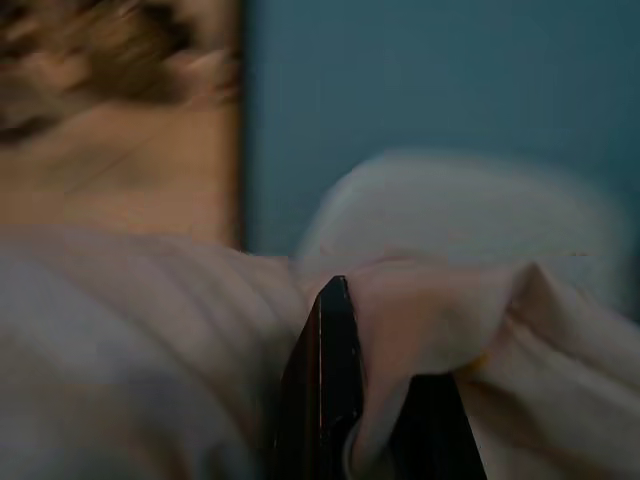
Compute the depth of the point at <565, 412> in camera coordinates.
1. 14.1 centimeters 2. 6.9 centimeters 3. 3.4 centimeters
2
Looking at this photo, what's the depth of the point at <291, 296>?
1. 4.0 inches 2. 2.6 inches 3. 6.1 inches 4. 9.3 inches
1
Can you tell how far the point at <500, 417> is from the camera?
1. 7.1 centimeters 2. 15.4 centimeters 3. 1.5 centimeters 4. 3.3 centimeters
1
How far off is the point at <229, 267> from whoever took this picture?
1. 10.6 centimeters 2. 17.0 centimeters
1
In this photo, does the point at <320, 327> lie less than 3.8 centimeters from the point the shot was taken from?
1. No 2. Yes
1
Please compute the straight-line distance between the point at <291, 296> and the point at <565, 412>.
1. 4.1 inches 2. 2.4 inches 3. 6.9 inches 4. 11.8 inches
2
